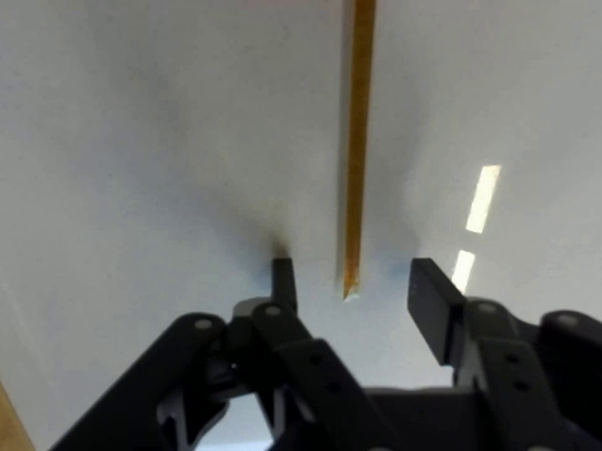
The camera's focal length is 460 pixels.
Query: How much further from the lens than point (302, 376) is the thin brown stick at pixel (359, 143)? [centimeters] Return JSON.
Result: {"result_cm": 5.4}
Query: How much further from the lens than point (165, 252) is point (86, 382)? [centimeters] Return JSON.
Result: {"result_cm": 3.3}
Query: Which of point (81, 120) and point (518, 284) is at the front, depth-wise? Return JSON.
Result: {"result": "point (81, 120)"}
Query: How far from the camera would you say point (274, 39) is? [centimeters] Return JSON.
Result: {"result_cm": 12.6}
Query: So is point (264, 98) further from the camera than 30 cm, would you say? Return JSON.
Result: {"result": false}
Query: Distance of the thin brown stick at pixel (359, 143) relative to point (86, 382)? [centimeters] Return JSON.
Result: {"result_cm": 15.2}
